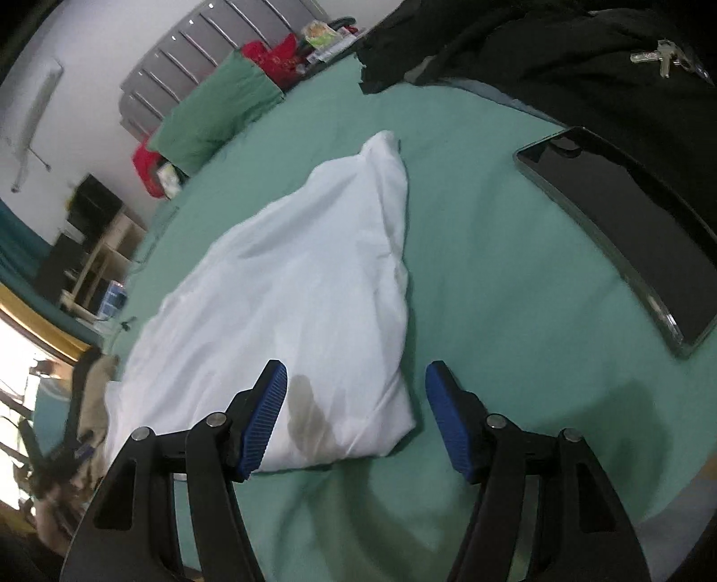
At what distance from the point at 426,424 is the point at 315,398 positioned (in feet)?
0.20

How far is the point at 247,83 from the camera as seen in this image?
795 millimetres

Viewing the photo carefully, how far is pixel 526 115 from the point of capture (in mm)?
175

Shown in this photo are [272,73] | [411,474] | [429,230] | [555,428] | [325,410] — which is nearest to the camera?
[555,428]

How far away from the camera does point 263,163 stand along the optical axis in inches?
17.82

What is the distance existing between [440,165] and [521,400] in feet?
0.59

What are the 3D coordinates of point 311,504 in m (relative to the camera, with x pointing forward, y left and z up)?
(0.120, 0.026, -0.116)

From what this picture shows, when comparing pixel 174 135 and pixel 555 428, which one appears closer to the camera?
pixel 555 428

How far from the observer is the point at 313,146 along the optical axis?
360 mm

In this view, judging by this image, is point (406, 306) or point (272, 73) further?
point (272, 73)

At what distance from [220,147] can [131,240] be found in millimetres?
1262

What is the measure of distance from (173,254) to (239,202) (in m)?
0.24

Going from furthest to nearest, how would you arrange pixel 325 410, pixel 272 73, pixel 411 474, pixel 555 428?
pixel 272 73, pixel 325 410, pixel 411 474, pixel 555 428

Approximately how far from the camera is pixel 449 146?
0.21 metres

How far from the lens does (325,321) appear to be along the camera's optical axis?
167 mm

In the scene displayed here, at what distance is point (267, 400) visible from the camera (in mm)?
93

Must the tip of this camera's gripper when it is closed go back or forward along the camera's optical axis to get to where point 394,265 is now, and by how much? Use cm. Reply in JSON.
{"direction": "forward", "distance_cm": 3.4}

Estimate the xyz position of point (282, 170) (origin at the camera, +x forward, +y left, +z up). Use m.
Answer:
(0.374, 0.115, 0.190)

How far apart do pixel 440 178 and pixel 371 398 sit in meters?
0.16

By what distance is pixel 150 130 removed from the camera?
1197 mm

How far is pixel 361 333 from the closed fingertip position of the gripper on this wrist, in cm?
2.6

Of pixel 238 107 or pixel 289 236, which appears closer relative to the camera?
pixel 289 236

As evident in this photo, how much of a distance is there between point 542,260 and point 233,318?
0.23 metres

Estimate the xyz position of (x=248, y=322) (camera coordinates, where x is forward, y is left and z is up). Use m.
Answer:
(0.204, 0.086, -0.020)

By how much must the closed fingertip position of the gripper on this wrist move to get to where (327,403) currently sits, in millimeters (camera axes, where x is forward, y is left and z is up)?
(8, 17, -20)

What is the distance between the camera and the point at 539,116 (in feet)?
0.53

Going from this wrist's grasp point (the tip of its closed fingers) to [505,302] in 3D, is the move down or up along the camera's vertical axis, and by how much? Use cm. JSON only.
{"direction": "up", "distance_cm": 3.3}
